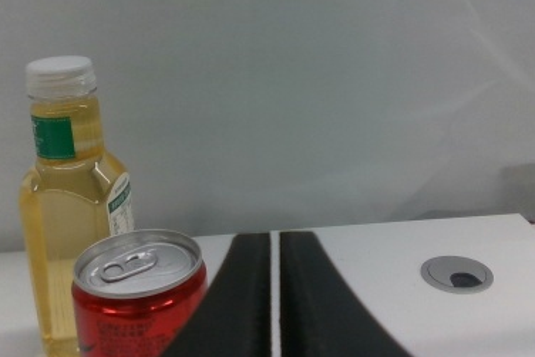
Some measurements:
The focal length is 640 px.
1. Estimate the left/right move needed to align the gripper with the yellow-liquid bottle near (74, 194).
11.7 cm to the left
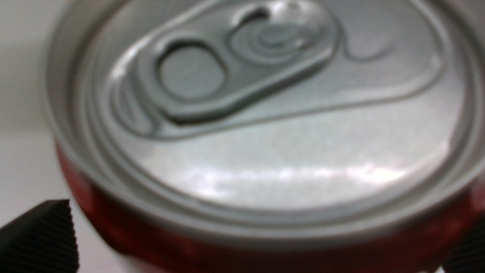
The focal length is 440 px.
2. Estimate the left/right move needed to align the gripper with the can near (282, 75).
1.6 cm to the right
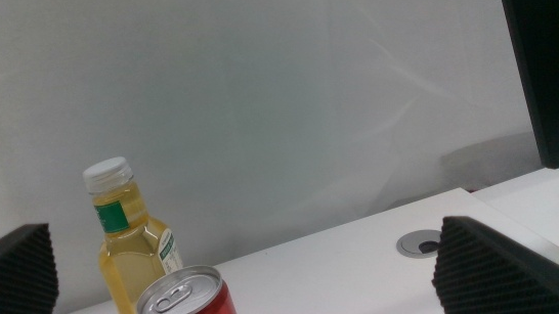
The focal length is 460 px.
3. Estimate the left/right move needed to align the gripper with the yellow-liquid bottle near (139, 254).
8.6 cm to the left
